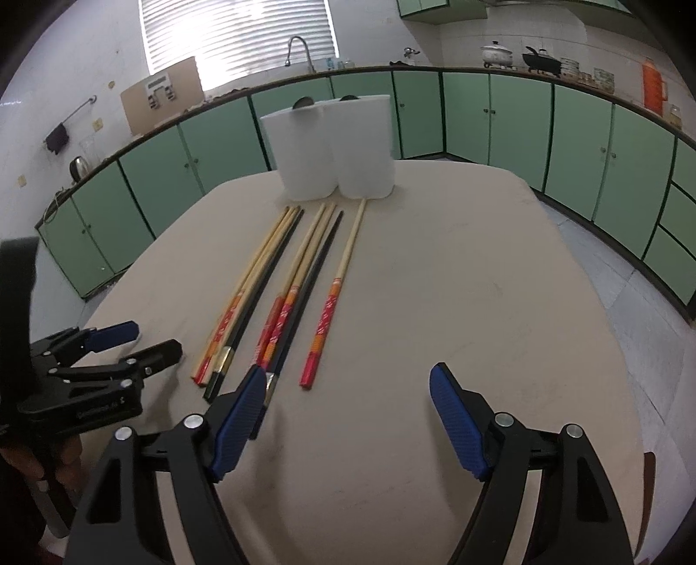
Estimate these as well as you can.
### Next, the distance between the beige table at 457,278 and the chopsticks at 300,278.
4.8 inches

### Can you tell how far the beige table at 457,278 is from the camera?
7.3 inches

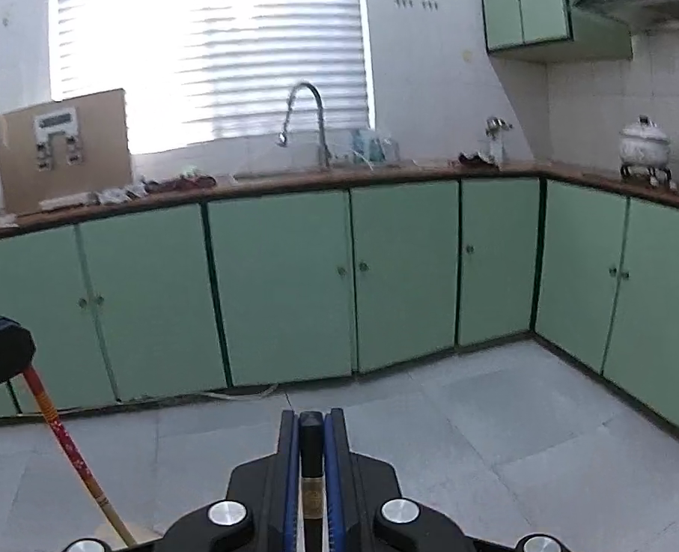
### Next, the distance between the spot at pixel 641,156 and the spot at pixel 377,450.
57.8 inches

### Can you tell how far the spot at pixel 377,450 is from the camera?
53.6 inches

